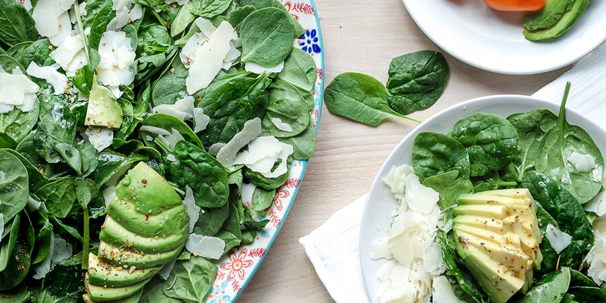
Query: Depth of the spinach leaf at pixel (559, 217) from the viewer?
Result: 21.9 in or so.
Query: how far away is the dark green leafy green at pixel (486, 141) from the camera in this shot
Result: Around 22.3 in.
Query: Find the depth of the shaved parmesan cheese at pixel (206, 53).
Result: Estimated at 22.1 in.
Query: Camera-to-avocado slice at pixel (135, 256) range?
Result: Depth: 21.1 in.
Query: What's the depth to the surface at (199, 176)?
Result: It's roughly 21.7 in from the lens.
